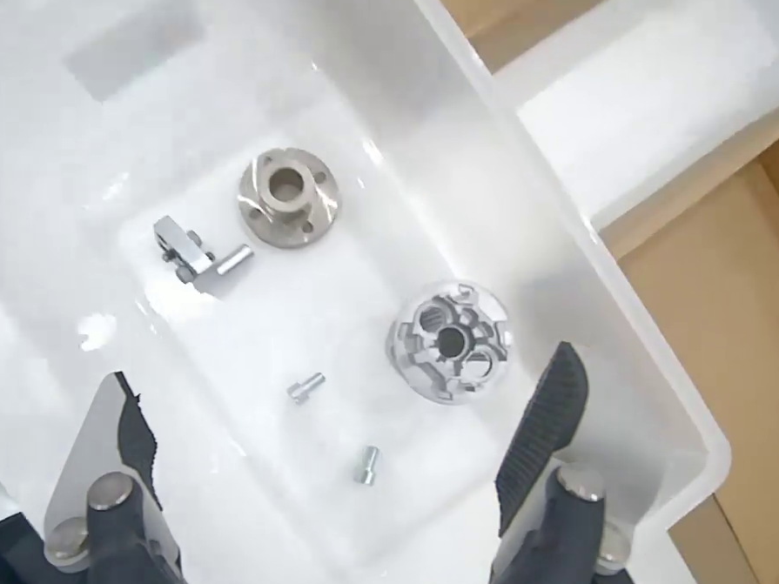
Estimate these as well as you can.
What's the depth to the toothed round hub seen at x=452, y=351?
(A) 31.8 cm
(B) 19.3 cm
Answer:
(B) 19.3 cm
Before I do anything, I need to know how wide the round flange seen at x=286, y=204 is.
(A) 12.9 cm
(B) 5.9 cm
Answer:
(B) 5.9 cm
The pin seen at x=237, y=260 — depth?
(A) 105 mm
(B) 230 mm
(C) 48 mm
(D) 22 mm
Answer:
(B) 230 mm
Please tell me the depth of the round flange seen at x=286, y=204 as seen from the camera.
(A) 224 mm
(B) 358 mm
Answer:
(A) 224 mm
